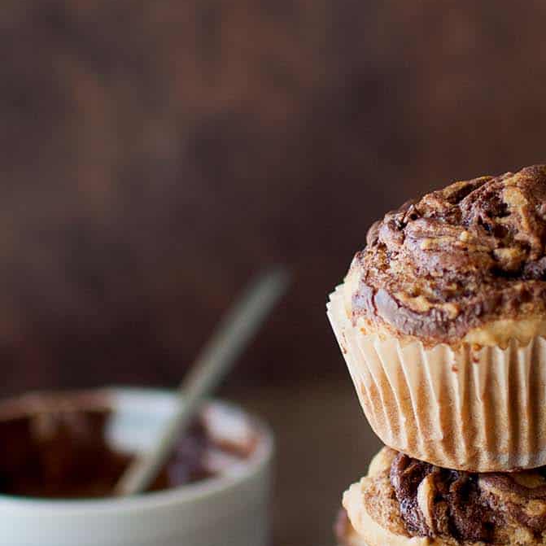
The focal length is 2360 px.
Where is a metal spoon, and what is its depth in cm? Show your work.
Location: (206, 374)
Edge pixels: (124, 495), (280, 268)
Size in pixels = √((280 - 124)² + (495 - 268)²) = 275 px
Physical size ≈ 8.3 cm
Distance = focal length × physical size / size in pixels = 2360 × 8.3 / 275 = 71.2 cm
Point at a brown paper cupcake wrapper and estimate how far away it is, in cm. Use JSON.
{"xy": [499, 389], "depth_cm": 48.7}
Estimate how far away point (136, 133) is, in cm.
88.7
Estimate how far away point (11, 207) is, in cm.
88.0
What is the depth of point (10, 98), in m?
0.866
